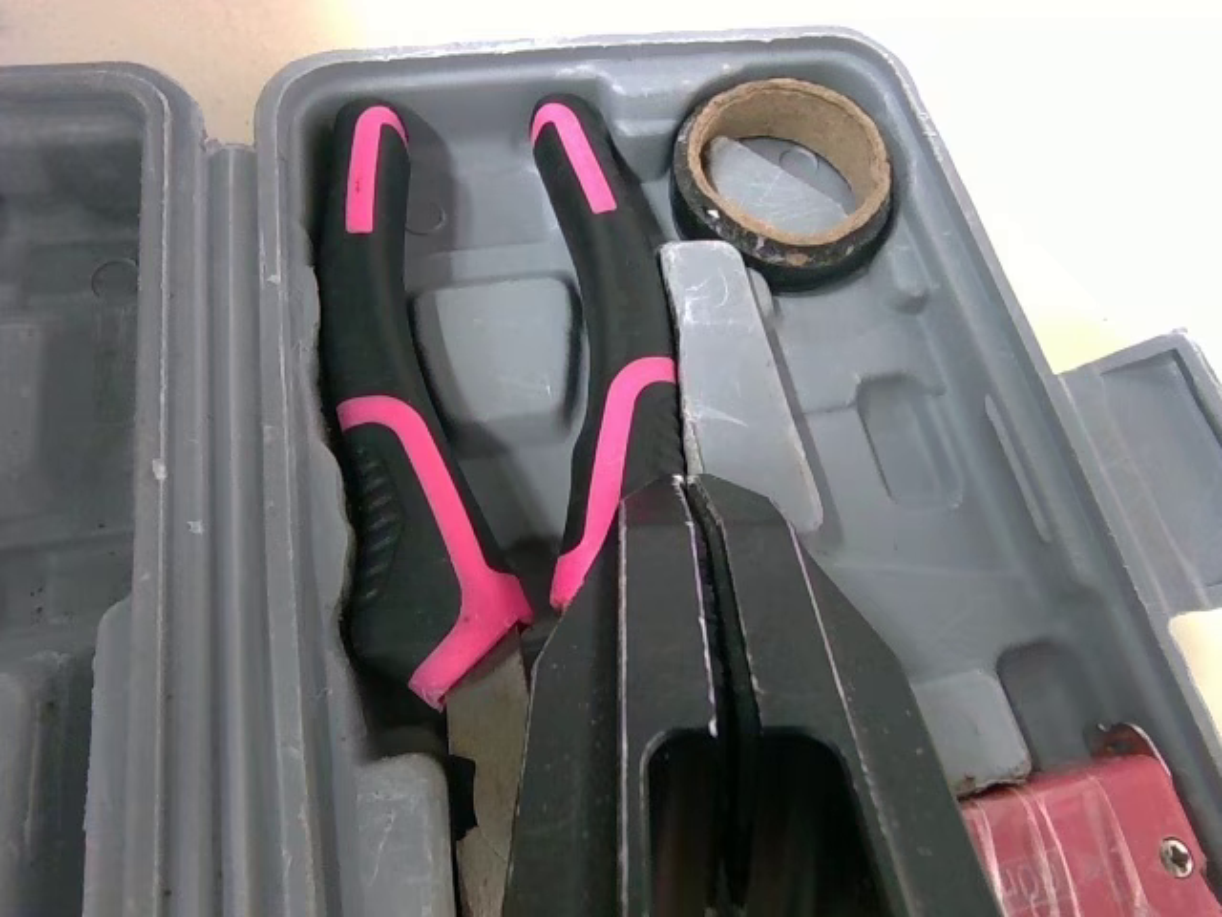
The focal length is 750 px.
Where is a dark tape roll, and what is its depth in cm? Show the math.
Position in the image: (799, 113)
Edge pixels: (685, 120), (880, 232)
Size in pixels = sqrt((880 - 685)^2 + (232 - 120)^2) = 225 px
Real size ≈ 3.9 cm
Depth = focal length * real size / size in pixels = 750 * 3.9 / 225 = 13.0 cm
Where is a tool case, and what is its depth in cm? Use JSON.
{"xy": [1020, 526], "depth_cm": 10.9}
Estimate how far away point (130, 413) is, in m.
0.11
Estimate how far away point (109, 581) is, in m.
0.10
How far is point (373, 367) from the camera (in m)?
0.10
